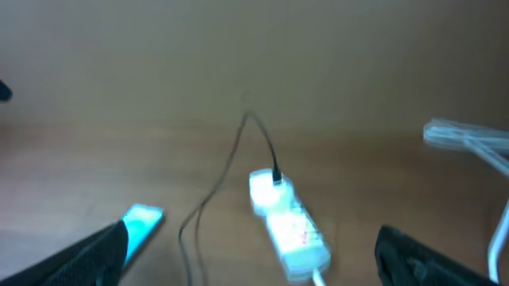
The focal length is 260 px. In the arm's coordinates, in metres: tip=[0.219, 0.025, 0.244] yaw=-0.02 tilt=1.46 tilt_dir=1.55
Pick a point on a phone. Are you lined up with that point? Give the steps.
Phone: pixel (141, 222)
Spot straight below the gripper: below the picture
Offset right in the picture ~ -0.195 m
Offset up in the picture ~ 0.234 m
Picture right, in the arm's axes = (cos(yaw), sin(yaw)) = (cos(-0.02), sin(-0.02)) = (1.000, -0.020)
Picture up, in the arm's axes = (-sin(yaw), cos(yaw)) = (0.020, 1.000)
Move = offset right * picture right + offset up * picture up = -0.195 * (1.000, -0.020) + 0.234 * (0.020, 1.000) = (-0.190, 0.238) m
New position = tip + move = (0.219, 0.025) + (-0.190, 0.238) = (0.029, 0.263) m
Length of the move = sqrt((-0.190)**2 + 0.238**2) = 0.305 m
Lined up (within 0.02 m)? 0.305 >= 0.02, so no
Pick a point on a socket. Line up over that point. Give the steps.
Socket: pixel (290, 226)
Spot straight below the gripper: below the picture
Offset right in the picture ~ 0.048 m
Offset up in the picture ~ 0.204 m
Picture right, in the arm's axes = (cos(yaw), sin(yaw)) = (cos(-0.02), sin(-0.02)) = (1.000, -0.020)
Picture up, in the arm's axes = (-sin(yaw), cos(yaw)) = (0.020, 1.000)
Move = offset right * picture right + offset up * picture up = 0.048 * (1.000, -0.020) + 0.204 * (0.020, 1.000) = (0.052, 0.203) m
New position = tip + move = (0.219, 0.025) + (0.052, 0.203) = (0.271, 0.228) m
Length of the move = sqrt(0.052**2 + 0.203**2) = 0.210 m
Lined up already (within 0.02 m)? 0.210 >= 0.02, so no
